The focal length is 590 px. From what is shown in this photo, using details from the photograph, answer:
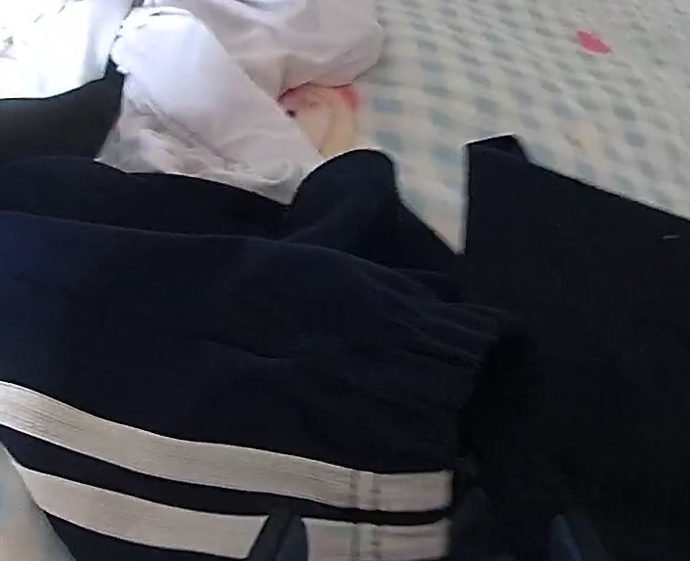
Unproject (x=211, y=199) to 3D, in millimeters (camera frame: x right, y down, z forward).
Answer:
(-46, -28, 201)

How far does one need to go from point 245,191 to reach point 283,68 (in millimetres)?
95

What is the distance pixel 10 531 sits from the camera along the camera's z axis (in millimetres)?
130

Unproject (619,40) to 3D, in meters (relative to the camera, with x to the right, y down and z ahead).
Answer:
(0.248, -0.237, 0.489)

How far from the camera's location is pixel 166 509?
0.134 meters

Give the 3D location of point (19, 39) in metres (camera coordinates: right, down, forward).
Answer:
(-0.144, -0.110, 0.218)

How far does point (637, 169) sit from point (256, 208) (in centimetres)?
25.8

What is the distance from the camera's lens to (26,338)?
0.468 ft

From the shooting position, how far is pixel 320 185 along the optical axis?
215 millimetres

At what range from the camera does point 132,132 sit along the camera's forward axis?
0.233 meters

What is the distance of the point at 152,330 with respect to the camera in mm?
148

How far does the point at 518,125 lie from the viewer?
334 mm

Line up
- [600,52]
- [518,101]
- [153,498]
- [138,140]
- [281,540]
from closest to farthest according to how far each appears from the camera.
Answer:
1. [281,540]
2. [153,498]
3. [138,140]
4. [518,101]
5. [600,52]

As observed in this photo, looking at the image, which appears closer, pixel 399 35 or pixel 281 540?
pixel 281 540

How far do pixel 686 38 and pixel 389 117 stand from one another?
1.664 ft

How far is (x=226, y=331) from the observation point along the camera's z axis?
0.148 metres

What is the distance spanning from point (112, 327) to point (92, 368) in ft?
0.038

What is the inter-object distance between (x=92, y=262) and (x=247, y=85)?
128 mm

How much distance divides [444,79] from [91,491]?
30.1 cm

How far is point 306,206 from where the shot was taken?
0.211m

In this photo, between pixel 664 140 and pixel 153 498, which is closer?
pixel 153 498

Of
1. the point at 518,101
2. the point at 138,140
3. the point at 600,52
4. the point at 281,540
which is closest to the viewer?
the point at 281,540
